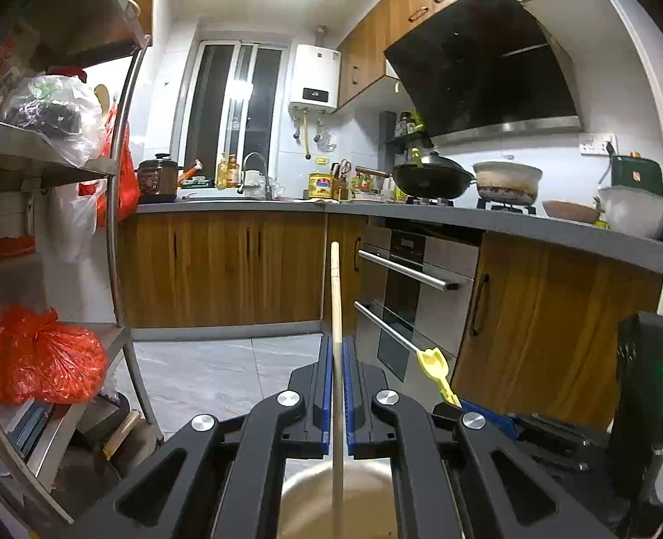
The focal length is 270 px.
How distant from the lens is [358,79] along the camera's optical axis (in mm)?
1477

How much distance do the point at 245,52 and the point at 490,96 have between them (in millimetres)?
1989

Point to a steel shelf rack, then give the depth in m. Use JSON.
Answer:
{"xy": [112, 236], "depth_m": 0.523}

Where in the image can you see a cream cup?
(369, 515)

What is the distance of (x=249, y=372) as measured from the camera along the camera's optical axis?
48.12 inches

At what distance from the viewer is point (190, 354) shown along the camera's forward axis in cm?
129.8

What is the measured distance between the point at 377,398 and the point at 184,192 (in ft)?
6.679

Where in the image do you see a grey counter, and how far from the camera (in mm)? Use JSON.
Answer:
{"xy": [515, 223], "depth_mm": 437}

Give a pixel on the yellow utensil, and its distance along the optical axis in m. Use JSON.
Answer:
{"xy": [434, 365], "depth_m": 0.180}

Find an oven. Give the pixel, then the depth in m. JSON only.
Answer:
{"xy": [409, 299], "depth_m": 0.830}

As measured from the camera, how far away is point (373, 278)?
105.7 cm

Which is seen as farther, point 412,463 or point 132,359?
point 132,359

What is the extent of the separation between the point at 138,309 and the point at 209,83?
179.6 centimetres

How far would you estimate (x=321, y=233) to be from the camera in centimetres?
155.8

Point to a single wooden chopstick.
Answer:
(335, 289)

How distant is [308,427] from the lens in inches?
2.72

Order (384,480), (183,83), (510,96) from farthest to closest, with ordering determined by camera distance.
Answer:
(183,83), (510,96), (384,480)

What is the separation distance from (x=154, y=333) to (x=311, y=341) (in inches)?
37.76

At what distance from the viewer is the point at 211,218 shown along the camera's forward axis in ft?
4.351

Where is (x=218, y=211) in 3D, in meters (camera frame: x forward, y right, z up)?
(1.332, -0.594, 0.306)

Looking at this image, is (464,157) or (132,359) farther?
(464,157)

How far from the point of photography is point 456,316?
0.634 m

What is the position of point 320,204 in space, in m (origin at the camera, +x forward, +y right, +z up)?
(1.491, -0.062, 0.360)
